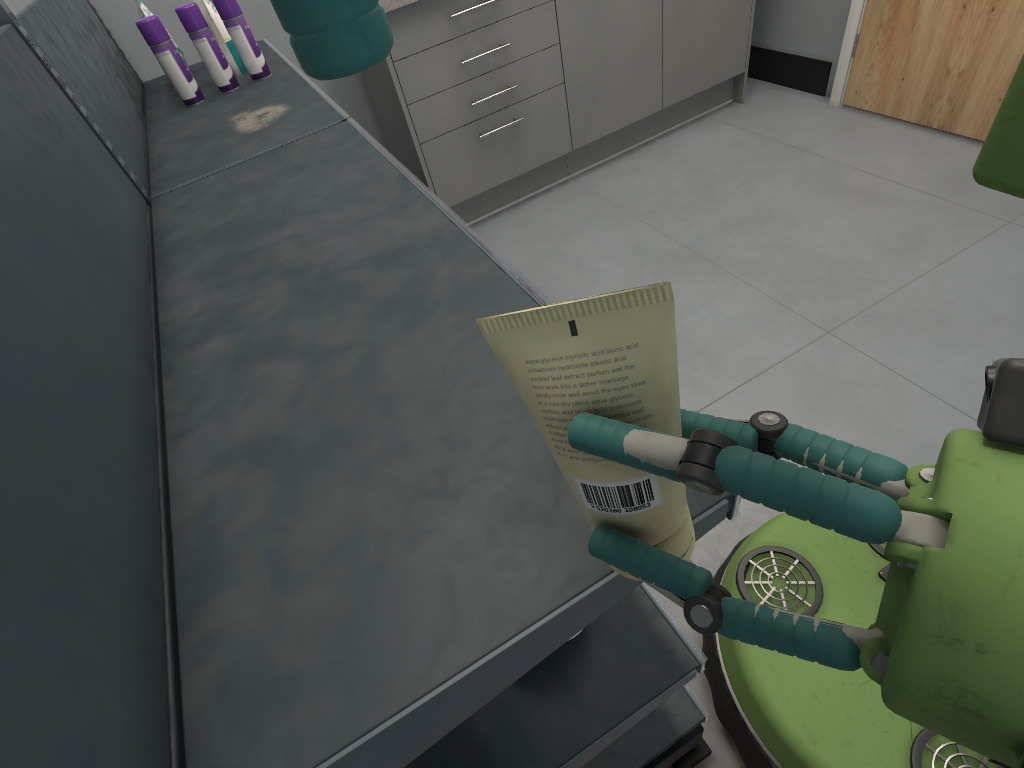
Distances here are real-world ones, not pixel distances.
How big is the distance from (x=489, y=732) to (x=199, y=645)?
384 mm

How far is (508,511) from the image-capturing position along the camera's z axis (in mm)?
349

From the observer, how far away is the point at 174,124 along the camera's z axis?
1.124 meters

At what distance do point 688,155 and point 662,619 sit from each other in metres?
2.347

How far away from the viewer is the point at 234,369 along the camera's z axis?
1.678ft

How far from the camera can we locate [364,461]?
0.402m

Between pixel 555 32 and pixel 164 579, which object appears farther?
pixel 555 32

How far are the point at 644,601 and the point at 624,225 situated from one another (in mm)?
1809

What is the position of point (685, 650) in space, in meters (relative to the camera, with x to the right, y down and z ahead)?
(0.198, 0.304, 0.608)

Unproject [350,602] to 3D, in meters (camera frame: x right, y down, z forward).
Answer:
(-0.100, 0.135, 0.329)

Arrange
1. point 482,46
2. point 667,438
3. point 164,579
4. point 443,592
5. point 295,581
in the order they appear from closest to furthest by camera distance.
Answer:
point 667,438 → point 443,592 → point 295,581 → point 164,579 → point 482,46

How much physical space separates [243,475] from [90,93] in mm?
852

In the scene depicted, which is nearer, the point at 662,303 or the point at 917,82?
the point at 662,303

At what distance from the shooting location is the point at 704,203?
2175 millimetres

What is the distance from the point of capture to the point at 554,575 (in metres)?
0.315

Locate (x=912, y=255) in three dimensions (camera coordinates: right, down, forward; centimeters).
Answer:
(130.6, -41.9, 174.0)

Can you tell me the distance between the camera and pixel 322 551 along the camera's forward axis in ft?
1.172

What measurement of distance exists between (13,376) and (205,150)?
0.807 meters

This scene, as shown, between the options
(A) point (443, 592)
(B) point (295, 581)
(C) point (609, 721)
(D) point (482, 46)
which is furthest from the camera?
(D) point (482, 46)

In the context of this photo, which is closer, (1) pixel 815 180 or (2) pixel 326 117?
(2) pixel 326 117

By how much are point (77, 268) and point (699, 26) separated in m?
2.638

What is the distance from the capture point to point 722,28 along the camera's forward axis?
93.92 inches

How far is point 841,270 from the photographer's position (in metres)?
1.759
